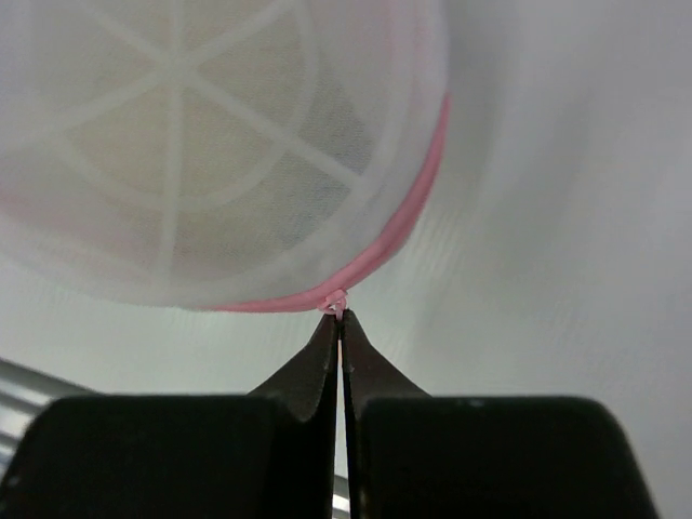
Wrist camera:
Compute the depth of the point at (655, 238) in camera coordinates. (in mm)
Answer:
About 224 millimetres.
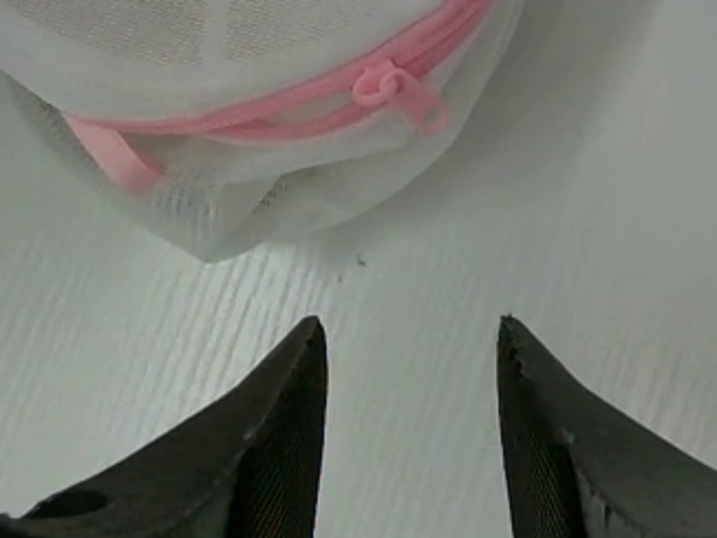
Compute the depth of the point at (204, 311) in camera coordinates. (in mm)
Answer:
About 278 millimetres.
